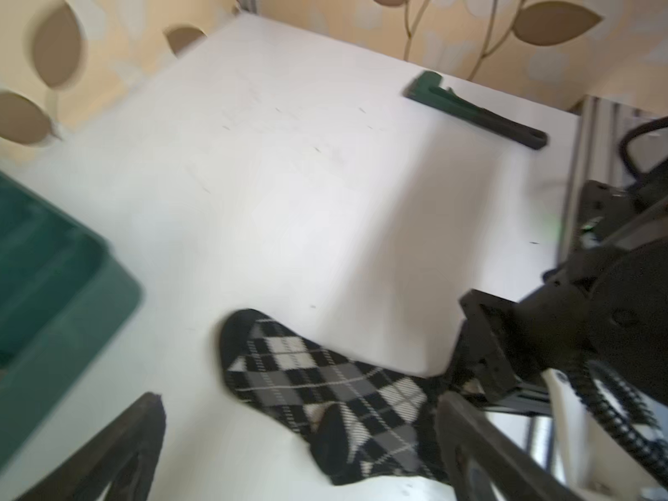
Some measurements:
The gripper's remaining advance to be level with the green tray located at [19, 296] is 14.4 centimetres.
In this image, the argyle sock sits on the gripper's right.
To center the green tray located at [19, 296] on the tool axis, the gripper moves 24.6 centimetres to the left and 5.6 centimetres down.
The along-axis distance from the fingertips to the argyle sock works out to 10.9 centimetres.
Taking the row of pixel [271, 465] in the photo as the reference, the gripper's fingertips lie above it.
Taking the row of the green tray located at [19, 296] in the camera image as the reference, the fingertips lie below it.
